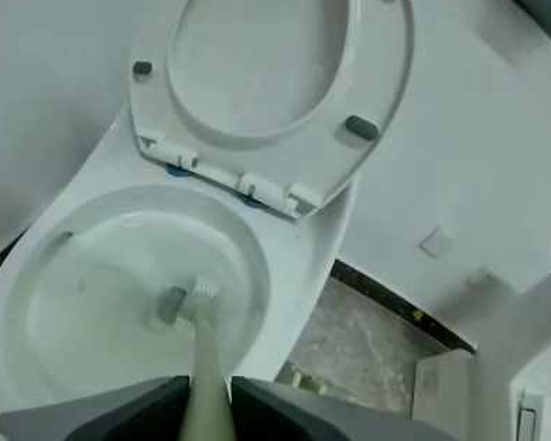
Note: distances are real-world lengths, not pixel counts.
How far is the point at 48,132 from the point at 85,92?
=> 20.1 cm
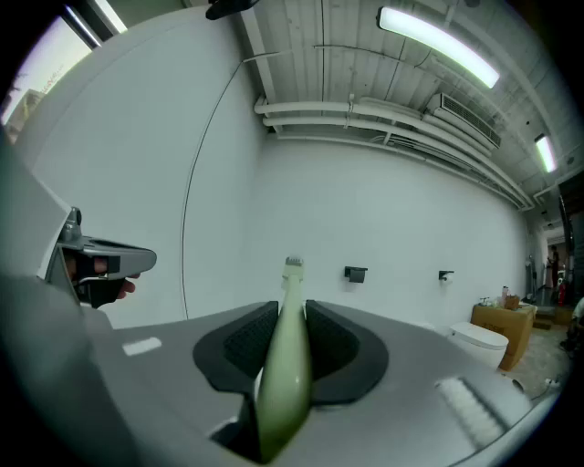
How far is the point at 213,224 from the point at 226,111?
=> 90.1 cm
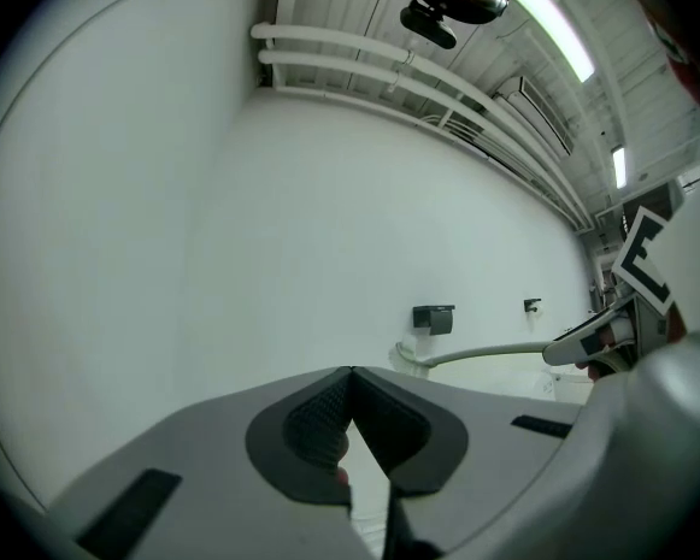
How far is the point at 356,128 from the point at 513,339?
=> 187.3 cm
